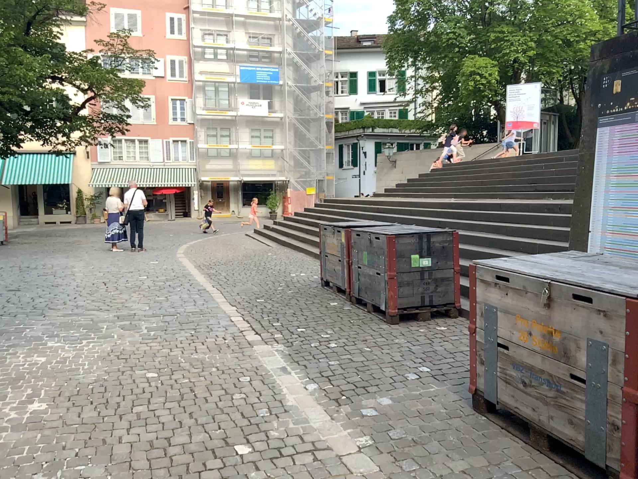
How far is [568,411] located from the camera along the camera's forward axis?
2.59 meters

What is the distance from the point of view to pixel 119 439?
313 cm

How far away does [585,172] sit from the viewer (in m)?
3.75

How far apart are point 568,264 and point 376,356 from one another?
2080 millimetres

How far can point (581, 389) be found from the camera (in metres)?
2.52

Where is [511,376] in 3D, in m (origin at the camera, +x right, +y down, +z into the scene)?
(1.11, 0.77, 2.98)

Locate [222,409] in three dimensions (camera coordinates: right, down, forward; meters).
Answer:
(-0.62, 1.15, 3.61)

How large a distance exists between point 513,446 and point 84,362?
3505mm

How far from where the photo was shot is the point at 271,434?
3.23 m

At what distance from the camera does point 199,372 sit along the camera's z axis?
14.4 feet

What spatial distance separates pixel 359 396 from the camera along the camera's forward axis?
3781 mm

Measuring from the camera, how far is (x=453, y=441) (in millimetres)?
3061

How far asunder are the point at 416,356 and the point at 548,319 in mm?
2017

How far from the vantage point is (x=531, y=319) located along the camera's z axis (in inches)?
110

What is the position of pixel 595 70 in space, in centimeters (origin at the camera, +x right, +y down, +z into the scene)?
(191, -115, 360)
